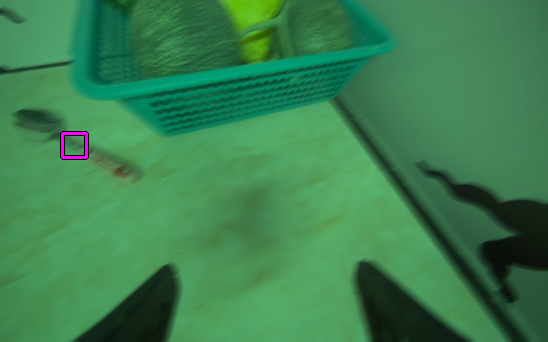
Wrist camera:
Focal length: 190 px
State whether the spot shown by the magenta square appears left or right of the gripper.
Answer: left
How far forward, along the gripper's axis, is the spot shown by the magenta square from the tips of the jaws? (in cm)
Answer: roughly 17 centimeters
